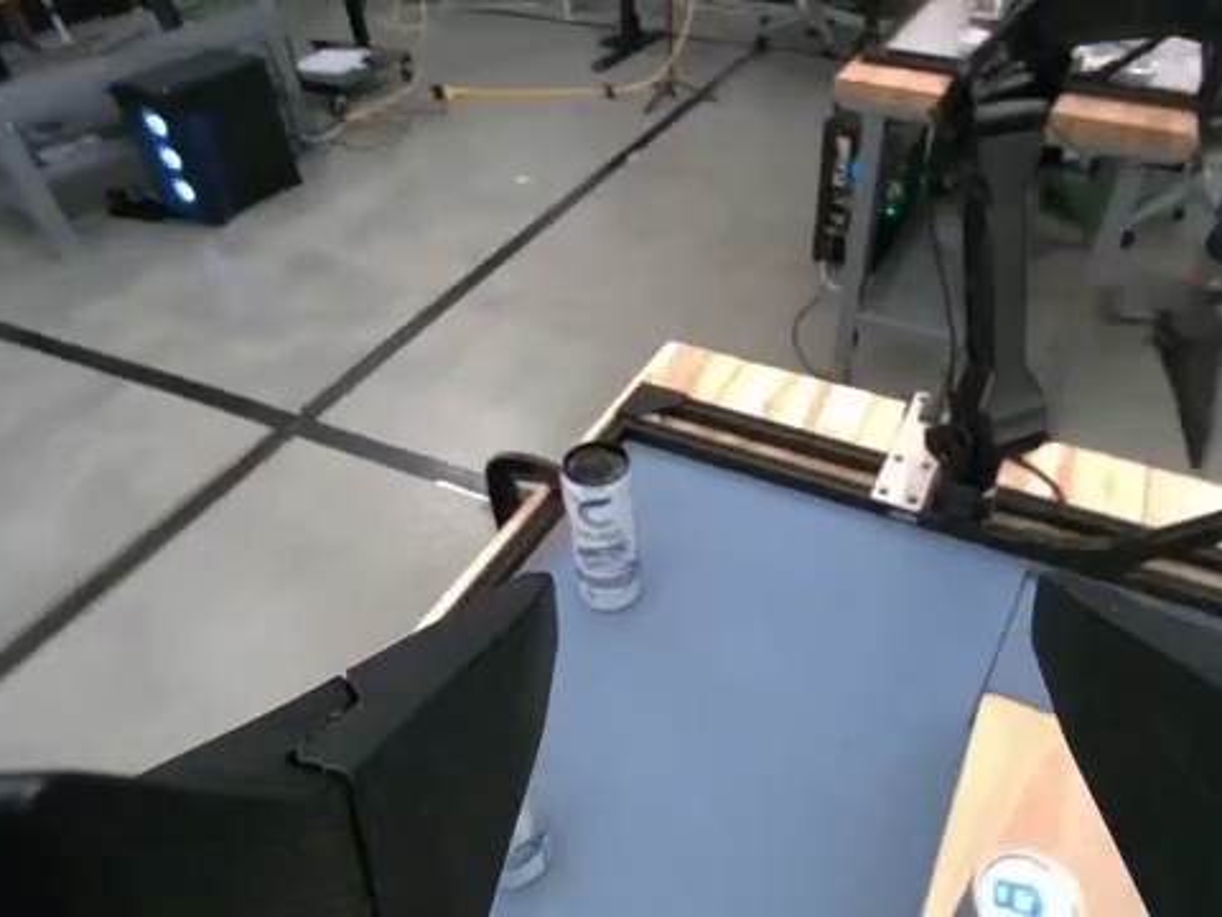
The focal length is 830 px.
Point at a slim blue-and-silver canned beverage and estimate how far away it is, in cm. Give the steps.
Location: (596, 495)
Edge pixels: (572, 530), (635, 522)
Span in the image = √((635 - 572)² + (530 - 522)²) = 64 px
True span ≈ 5.2 cm
Distance from the camera = focal length × true span / span in the image = 830 × 5.2 / 64 = 67.4 cm
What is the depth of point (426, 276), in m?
2.78
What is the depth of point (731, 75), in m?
4.20
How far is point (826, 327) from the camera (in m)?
2.56
